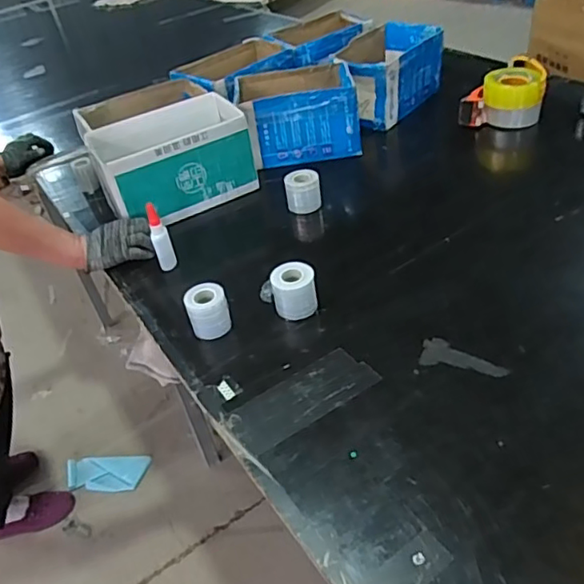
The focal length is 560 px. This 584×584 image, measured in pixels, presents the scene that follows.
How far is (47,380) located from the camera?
80.49 inches

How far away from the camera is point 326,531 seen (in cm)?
61.6

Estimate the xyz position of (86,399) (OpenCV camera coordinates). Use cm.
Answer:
(-71.9, 37.7, 197.2)

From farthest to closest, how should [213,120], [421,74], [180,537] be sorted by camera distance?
[180,537], [421,74], [213,120]

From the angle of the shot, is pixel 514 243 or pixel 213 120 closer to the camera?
pixel 514 243

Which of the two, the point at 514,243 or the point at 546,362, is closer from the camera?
the point at 546,362

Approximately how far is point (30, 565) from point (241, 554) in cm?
57.6

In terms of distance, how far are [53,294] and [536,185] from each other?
80.03 inches

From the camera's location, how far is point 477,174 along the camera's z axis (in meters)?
1.234

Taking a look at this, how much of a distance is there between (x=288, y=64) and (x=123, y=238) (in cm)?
68.5

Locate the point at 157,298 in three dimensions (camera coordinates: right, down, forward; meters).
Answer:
(-0.237, 0.011, 0.989)

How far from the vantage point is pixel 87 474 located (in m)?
1.704

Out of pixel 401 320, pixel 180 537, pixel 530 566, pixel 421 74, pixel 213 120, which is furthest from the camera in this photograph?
pixel 180 537

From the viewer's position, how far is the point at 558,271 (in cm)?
90.5

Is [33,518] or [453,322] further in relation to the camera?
[33,518]

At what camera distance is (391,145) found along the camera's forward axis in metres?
1.345

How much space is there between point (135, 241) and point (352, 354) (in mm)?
470

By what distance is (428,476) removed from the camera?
65.5 centimetres

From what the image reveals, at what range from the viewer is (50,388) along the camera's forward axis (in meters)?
2.012

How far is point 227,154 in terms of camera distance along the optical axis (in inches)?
44.42

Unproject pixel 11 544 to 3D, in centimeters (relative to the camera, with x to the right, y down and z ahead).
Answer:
(-77.0, 69.3, 154.6)

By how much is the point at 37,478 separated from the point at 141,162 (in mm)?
1157

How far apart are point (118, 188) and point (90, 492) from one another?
40.72 inches
